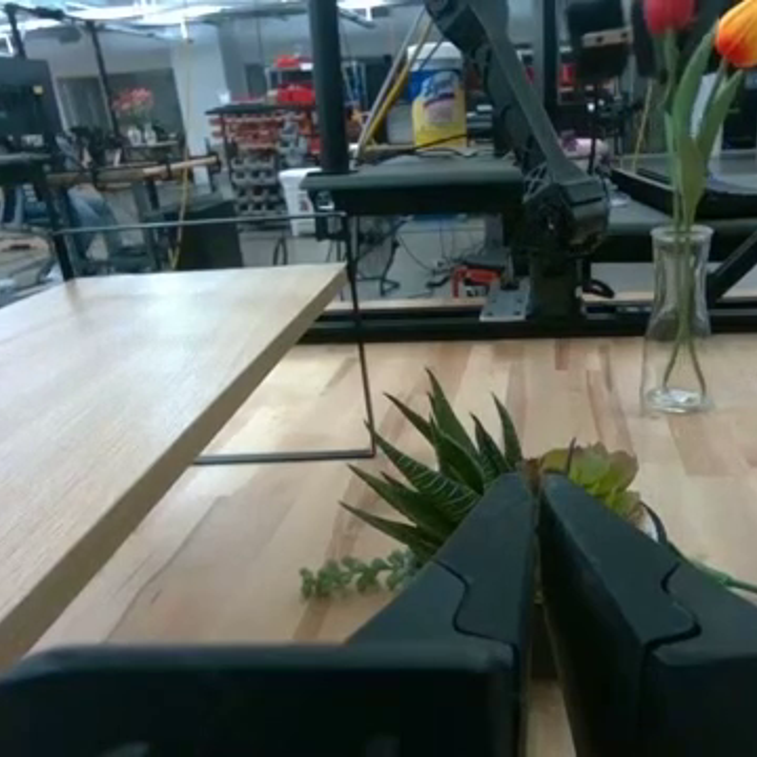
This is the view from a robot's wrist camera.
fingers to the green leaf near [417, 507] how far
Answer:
Roughly 199 millimetres.
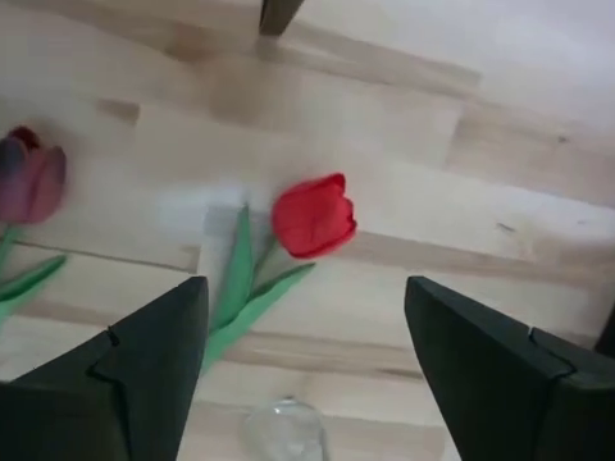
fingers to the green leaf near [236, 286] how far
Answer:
Roughly 143 millimetres.
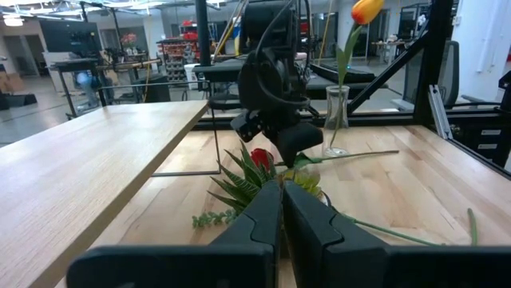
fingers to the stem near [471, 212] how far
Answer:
Roughly 417 millimetres.
